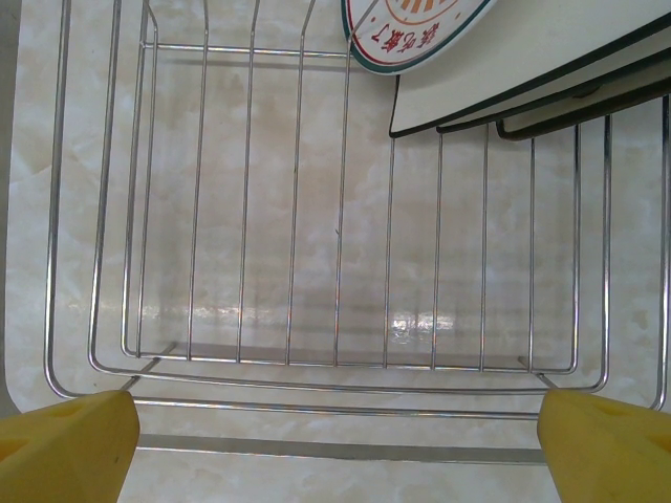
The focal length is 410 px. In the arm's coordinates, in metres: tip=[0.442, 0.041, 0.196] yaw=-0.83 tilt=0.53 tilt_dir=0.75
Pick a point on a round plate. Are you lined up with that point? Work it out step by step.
Round plate: pixel (402, 34)
Where the gripper would land: (337, 330)
Gap right in the picture ≈ 0.036 m
Gap up in the picture ≈ 0.169 m
Picture right, in the arm's axes = (cos(yaw), sin(yaw)) = (cos(-0.83), sin(-0.83)) = (0.675, -0.738)
Picture up, in the arm's axes = (-sin(yaw), cos(yaw)) = (0.738, 0.675)
Move = gap right × picture right + gap up × picture up = 0.036 × (0.675, -0.738) + 0.169 × (0.738, 0.675) = (0.149, 0.088) m
Goal = tip + move = (0.442, 0.041) + (0.149, 0.088) = (0.591, 0.129) m
Length of the move = √(0.149² + 0.088²) = 0.173 m
Lined up (within 0.02 m)? 0.173 ≥ 0.02, so no
